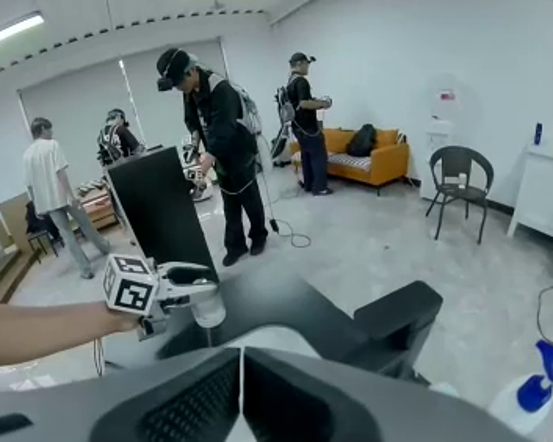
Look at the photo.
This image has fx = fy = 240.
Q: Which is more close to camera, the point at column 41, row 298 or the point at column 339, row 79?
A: point at column 41, row 298
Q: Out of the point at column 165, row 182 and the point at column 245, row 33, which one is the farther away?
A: point at column 245, row 33
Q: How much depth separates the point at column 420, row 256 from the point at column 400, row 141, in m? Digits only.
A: 1.02
